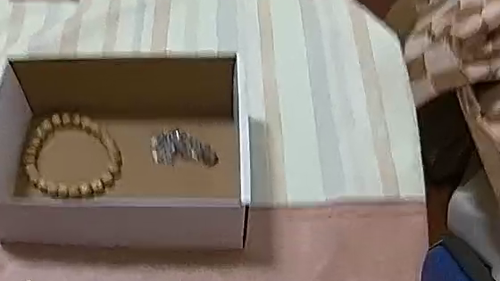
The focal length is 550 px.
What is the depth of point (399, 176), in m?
0.398
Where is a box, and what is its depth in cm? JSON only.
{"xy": [157, 206], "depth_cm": 31.9}
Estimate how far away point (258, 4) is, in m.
0.519
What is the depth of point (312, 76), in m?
0.461
